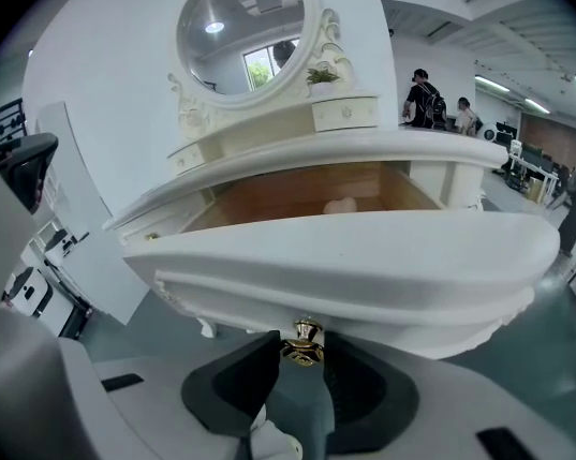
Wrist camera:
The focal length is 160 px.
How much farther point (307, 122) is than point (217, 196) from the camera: 5.3 inches.
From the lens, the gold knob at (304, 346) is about 3.4 inches away.
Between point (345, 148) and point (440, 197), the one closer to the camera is point (345, 148).
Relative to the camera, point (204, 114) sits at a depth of 20.6 inches.
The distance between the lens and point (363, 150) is 6.2 inches.
